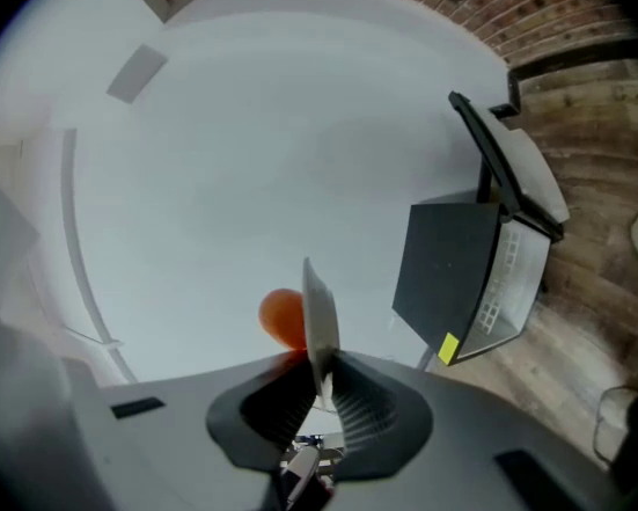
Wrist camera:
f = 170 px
Is the fridge at (452, 269) less than 0.2 m out from the lens? no
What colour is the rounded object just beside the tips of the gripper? The rounded object is orange.
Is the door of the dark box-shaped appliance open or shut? Its door is open.
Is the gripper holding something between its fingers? Yes, a thin pale object is held between its fingers.
Find the real distance, not the image one, between the fridge at (452, 269) and the surface at (231, 272). Roughly is fine. approx. 0.71 m
